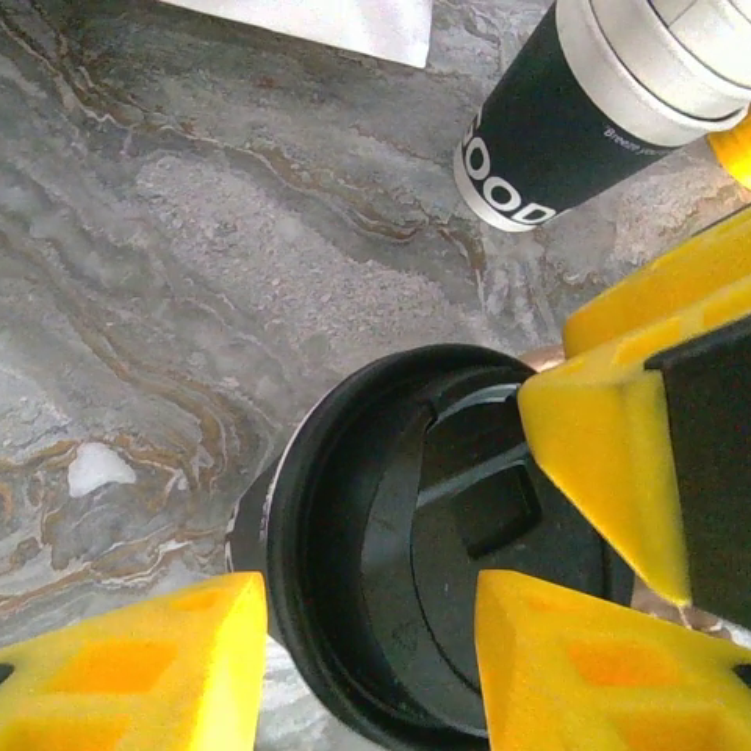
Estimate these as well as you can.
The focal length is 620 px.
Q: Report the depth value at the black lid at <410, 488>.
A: about 4.4 inches
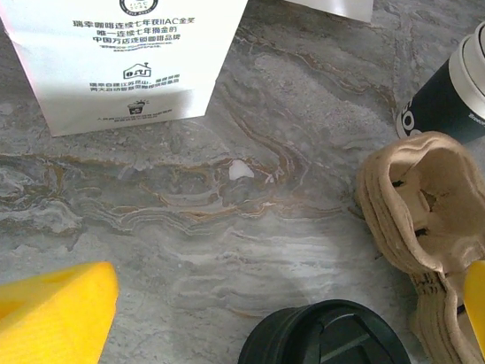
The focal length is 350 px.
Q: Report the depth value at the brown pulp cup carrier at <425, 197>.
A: about 12.4 inches
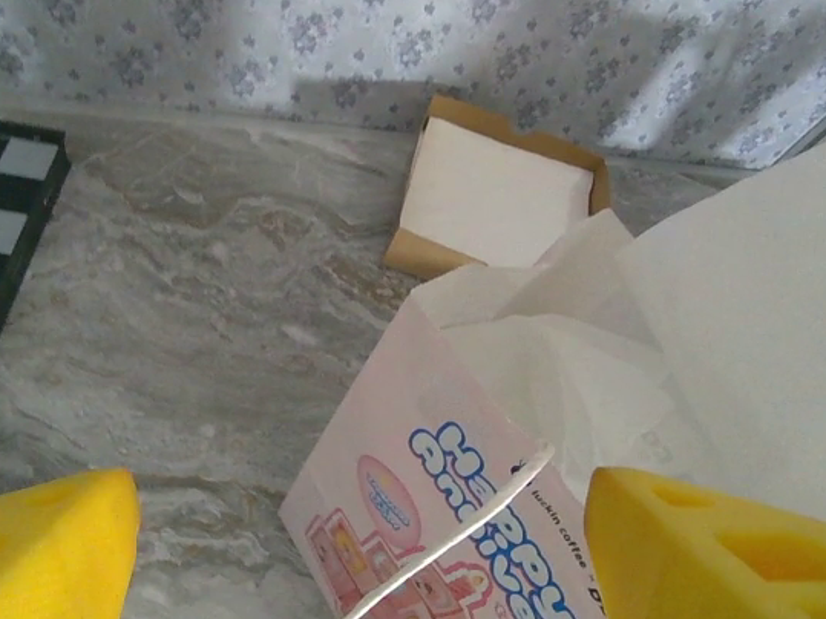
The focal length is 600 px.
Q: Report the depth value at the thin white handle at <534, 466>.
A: about 6.8 inches
